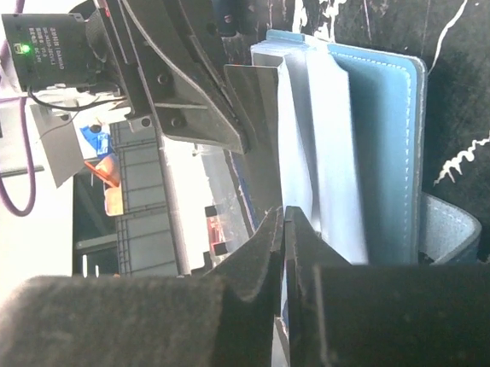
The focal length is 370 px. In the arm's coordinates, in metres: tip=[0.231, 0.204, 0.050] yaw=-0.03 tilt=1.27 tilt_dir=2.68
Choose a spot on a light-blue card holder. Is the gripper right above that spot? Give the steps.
Light-blue card holder: pixel (393, 129)
Spot straight below the gripper: (310, 201)
Gap right in the picture ≈ 0.035 m
Gap up in the picture ≈ 0.043 m
Picture right, in the arm's axes = (cos(yaw), sin(yaw)) = (cos(-0.03), sin(-0.03)) = (1.000, -0.030)
Picture up, in the arm's axes = (-sin(yaw), cos(yaw)) = (0.030, 1.000)
Move = gap right × picture right + gap up × picture up = 0.035 × (1.000, -0.030) + 0.043 × (0.030, 1.000) = (0.036, 0.042) m
Target = tip + move = (0.231, 0.204) + (0.036, 0.042) = (0.267, 0.246) m
Length of the move = √(0.036² + 0.042²) = 0.055 m
Lined up (within 0.02 m)? 0.055 ≥ 0.02, so no
